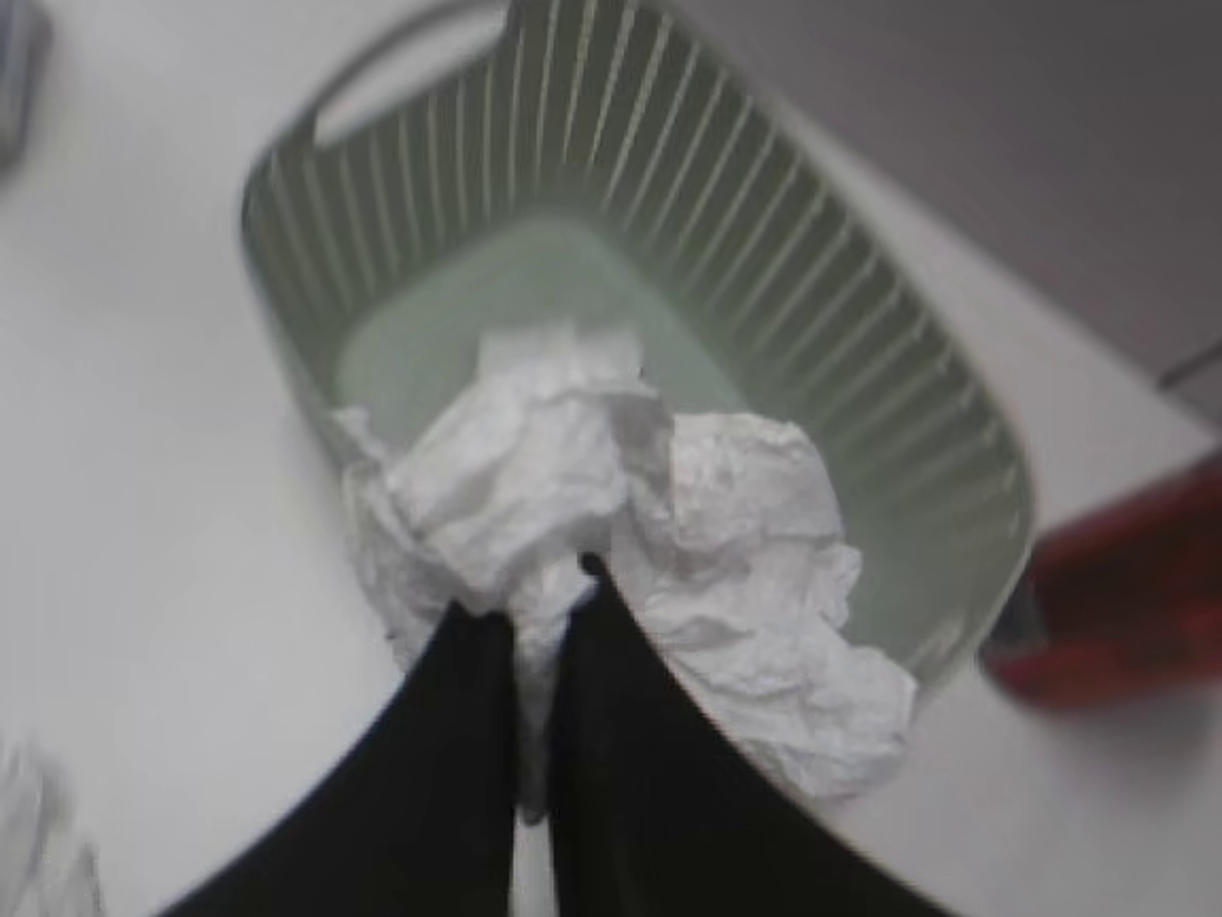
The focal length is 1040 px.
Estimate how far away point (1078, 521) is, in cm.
36.0
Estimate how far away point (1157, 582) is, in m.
0.309
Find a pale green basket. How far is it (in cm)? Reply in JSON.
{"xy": [592, 172], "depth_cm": 39.9}
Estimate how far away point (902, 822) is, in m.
0.326
